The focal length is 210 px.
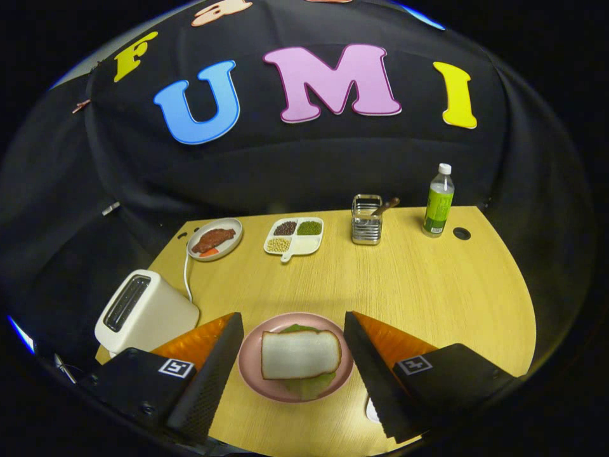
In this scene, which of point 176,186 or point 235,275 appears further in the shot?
point 176,186

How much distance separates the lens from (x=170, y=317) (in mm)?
300

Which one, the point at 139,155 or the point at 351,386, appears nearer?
the point at 351,386

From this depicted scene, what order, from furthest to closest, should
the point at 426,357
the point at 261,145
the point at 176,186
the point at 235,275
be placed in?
the point at 176,186
the point at 261,145
the point at 235,275
the point at 426,357

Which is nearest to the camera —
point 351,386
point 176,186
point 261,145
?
point 351,386

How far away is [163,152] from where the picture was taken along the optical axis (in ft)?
1.994

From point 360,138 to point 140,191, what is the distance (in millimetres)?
948

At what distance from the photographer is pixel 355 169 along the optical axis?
612 mm

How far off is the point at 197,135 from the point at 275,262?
53.9cm

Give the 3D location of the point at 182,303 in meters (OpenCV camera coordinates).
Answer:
(-0.246, 0.171, 0.343)

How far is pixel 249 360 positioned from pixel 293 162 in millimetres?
605

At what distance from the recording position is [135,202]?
747mm

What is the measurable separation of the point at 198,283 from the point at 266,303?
225 millimetres

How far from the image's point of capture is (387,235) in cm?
52.9

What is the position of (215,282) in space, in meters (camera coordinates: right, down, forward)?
(-0.232, 0.161, 0.491)

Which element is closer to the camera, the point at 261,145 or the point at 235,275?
the point at 235,275

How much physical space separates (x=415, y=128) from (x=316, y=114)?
0.956 feet

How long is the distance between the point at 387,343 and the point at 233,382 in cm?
33.3

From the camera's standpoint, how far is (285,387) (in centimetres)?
23.2

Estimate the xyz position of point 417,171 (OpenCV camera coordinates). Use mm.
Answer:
(366, -215, 579)

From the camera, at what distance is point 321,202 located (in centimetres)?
71.7

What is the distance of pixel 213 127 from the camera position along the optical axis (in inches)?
21.40

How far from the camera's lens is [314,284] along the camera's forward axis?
440mm
